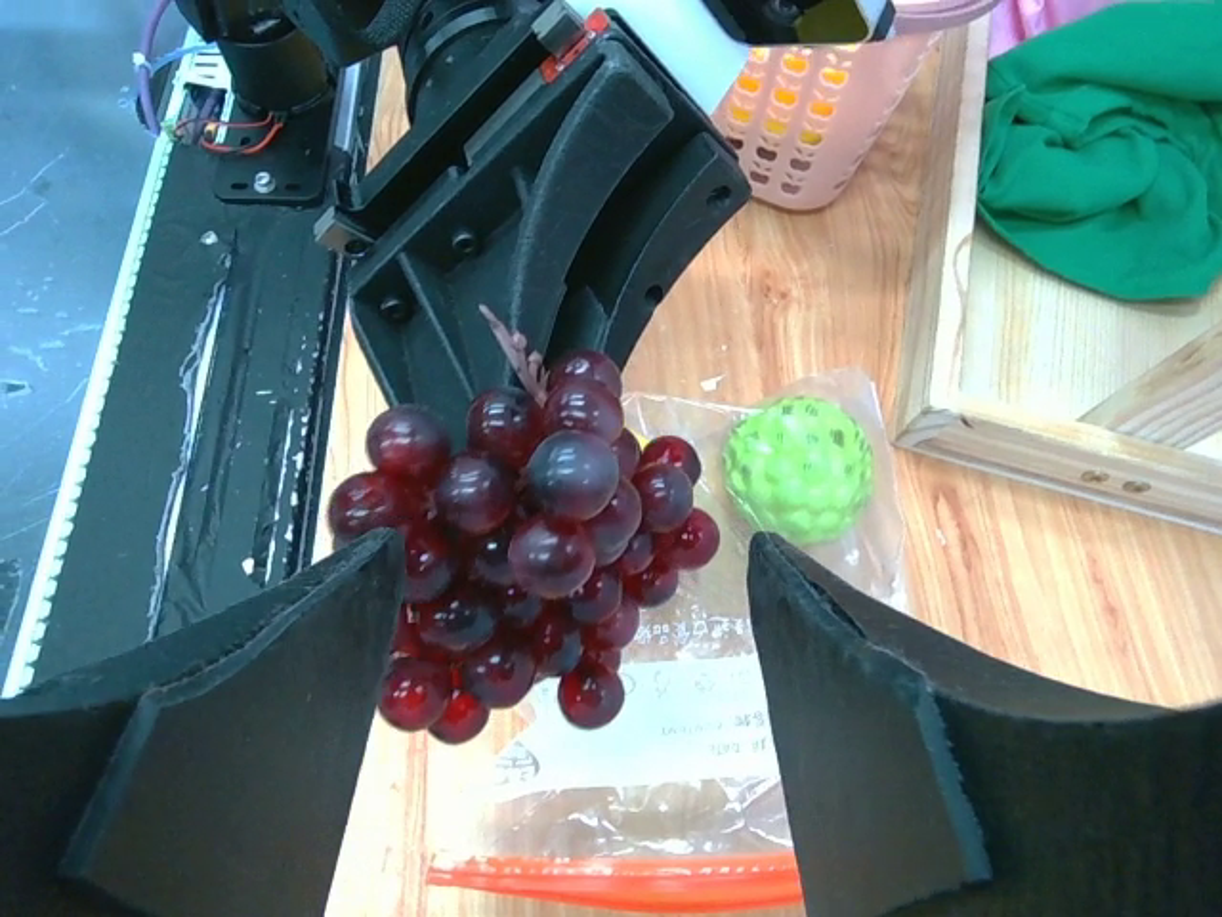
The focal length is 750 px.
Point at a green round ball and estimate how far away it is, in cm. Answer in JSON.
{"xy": [799, 457], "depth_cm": 35.7}
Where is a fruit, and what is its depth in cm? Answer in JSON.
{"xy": [569, 469], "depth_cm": 14.3}
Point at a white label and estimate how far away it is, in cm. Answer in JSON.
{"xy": [690, 725], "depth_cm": 28.9}
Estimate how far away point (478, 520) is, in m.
0.158
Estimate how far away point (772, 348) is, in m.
0.469
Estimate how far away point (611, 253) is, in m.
0.205
